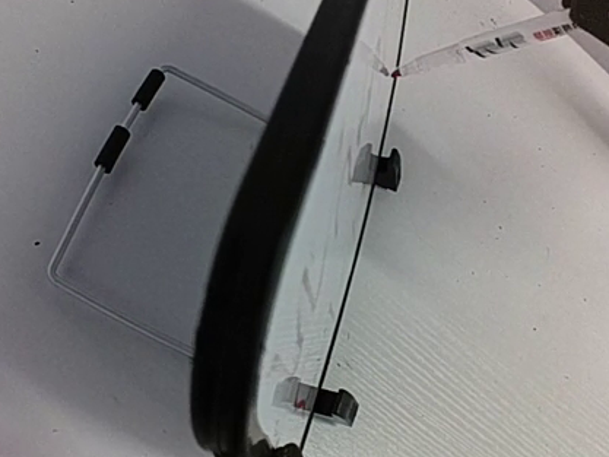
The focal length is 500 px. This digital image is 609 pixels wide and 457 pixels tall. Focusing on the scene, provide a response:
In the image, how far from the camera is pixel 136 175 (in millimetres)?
272

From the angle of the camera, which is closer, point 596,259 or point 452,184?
point 452,184

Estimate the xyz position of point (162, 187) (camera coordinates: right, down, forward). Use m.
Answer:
(-0.081, -0.023, 0.276)

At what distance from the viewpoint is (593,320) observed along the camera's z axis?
1.182 ft

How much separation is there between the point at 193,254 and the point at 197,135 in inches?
3.15

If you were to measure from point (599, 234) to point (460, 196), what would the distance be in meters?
0.170

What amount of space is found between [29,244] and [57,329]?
0.048m

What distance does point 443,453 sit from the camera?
26.7 centimetres

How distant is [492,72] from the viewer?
45.0cm

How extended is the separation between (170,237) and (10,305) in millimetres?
94

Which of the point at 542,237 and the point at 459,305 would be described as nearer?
the point at 459,305

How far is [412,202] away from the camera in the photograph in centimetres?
33.8

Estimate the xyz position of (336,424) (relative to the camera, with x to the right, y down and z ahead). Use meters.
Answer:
(0.018, 0.105, 0.254)

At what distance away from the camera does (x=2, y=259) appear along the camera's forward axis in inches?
8.82

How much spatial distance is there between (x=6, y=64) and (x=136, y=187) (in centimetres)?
12.8

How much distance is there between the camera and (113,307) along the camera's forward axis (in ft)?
0.778

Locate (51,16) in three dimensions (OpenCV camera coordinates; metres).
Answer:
(-0.177, -0.150, 0.298)

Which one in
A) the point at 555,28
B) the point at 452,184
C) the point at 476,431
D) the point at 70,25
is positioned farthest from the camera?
the point at 452,184

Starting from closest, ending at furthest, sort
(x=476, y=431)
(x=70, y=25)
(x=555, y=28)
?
(x=555, y=28) < (x=476, y=431) < (x=70, y=25)

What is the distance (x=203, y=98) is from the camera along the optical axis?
1.027ft

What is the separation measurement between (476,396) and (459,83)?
268mm

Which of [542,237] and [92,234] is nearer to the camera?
[92,234]

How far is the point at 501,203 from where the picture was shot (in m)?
0.372
